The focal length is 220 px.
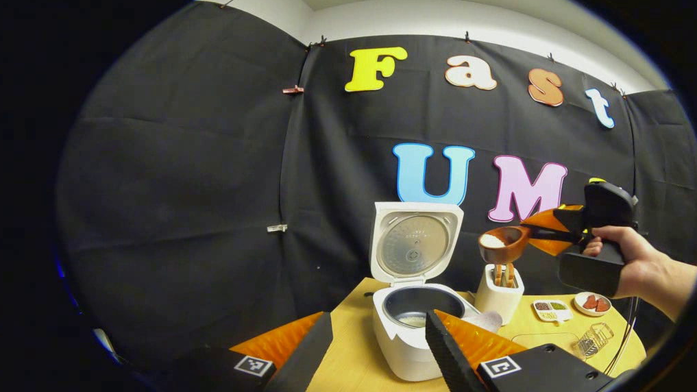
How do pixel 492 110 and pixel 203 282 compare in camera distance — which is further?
pixel 492 110

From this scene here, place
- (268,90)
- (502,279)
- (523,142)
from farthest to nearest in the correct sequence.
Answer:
(268,90), (523,142), (502,279)

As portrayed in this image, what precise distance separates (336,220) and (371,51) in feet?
3.24

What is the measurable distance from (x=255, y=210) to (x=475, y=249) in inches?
37.06

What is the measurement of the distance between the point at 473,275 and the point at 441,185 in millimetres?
473

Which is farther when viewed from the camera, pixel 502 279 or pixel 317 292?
pixel 317 292

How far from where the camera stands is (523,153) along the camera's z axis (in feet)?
2.23

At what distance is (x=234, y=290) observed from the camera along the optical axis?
2.359ft

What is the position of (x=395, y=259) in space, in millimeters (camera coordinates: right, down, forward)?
(122, 191, 549)

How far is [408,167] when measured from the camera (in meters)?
0.87

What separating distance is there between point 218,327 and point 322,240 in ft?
2.15

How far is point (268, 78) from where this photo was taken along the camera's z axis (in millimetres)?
819

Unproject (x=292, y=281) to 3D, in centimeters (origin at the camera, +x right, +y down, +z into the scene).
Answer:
(-28.8, 47.1, 99.0)

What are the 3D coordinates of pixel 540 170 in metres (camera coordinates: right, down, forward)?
(0.780, -0.143, 0.643)

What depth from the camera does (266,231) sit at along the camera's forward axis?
91.0 centimetres

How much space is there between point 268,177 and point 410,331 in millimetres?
844

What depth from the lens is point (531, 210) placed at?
0.67 m

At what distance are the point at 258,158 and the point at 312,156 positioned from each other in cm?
25.4

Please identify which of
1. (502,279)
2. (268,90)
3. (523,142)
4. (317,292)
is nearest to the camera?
(502,279)

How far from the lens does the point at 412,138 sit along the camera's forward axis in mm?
861

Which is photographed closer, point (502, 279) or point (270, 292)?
point (502, 279)

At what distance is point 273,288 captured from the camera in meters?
0.92

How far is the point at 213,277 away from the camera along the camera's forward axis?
641 mm
